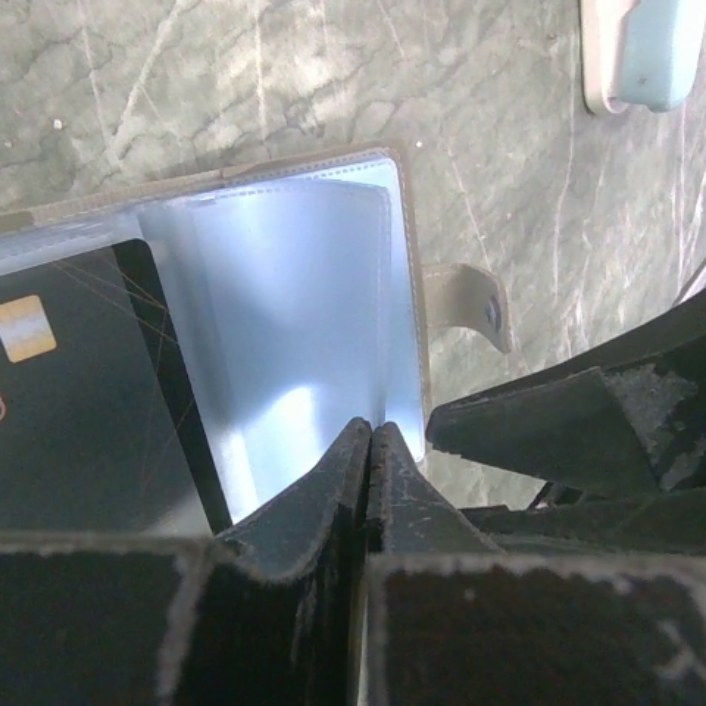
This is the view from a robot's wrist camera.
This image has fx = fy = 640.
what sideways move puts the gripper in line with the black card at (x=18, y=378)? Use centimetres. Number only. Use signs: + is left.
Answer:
6.5
